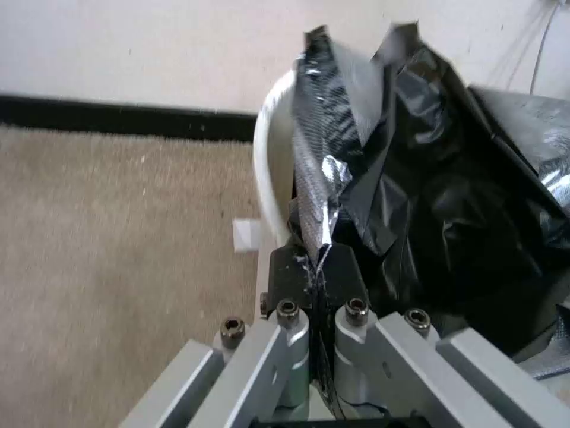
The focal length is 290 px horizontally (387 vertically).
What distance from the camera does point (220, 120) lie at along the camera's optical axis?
58.4 centimetres

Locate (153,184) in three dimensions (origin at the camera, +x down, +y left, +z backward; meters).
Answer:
(-0.046, 0.244, -0.535)

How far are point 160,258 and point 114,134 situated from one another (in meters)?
0.242

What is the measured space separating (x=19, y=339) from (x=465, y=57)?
0.825 meters

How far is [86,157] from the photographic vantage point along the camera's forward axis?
53.8 cm

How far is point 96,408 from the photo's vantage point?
363 millimetres

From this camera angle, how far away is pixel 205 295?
0.459 metres

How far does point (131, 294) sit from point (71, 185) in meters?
0.205

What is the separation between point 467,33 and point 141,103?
24.48 inches

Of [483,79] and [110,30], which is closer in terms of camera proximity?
[110,30]

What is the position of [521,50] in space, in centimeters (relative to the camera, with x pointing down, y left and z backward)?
(-25.5, -47.7, -58.8)

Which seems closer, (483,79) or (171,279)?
(171,279)

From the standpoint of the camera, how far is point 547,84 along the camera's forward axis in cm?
64.4

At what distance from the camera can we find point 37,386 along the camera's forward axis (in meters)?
0.362

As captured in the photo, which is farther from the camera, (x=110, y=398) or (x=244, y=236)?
(x=244, y=236)

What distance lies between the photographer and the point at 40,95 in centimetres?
50.8

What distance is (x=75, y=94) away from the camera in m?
0.515

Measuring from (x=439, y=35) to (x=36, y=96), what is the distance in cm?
73.5

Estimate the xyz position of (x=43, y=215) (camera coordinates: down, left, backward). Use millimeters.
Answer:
(-4, 397, -472)

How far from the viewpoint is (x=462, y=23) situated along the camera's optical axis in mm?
535

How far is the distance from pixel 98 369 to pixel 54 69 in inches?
14.96
